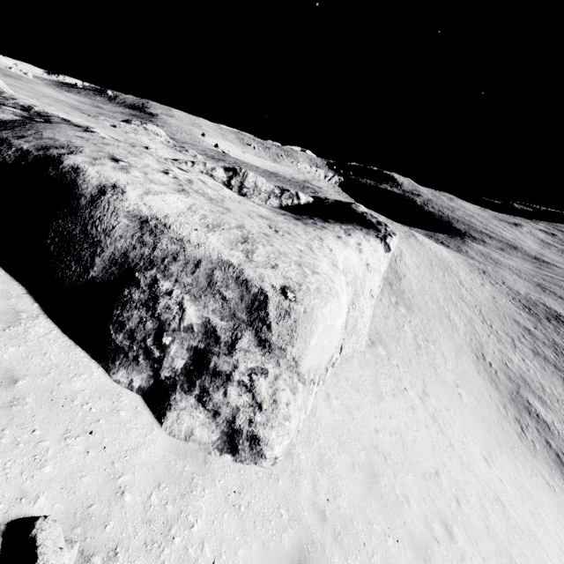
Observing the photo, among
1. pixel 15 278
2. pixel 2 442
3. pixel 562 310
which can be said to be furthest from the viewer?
pixel 562 310

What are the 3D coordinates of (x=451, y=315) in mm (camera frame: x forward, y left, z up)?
(37906, -22803, -4561)

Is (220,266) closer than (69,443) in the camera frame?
No

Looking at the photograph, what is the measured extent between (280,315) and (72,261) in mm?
4617

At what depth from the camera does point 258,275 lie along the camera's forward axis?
696 cm

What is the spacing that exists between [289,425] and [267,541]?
6.49 feet

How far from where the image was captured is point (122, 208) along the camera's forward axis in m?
6.45

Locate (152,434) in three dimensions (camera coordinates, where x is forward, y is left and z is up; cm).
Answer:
(497, 228, -268)

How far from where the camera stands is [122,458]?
4.38 m

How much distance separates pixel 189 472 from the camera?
484cm

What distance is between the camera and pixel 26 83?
71.4 metres

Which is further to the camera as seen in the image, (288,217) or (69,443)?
(288,217)

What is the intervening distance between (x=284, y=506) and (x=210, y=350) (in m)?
3.35

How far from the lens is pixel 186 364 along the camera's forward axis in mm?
5840

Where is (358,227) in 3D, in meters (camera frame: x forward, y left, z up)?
(19.00, -5.14, 3.65)

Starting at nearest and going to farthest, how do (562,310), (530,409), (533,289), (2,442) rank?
1. (2,442)
2. (530,409)
3. (562,310)
4. (533,289)

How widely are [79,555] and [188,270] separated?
466 cm

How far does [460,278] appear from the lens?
52.7 meters

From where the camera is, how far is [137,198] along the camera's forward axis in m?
6.70

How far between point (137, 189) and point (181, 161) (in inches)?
540

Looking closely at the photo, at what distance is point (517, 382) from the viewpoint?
3325 centimetres

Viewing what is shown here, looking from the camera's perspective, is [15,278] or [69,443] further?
[15,278]

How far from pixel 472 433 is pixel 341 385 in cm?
1575
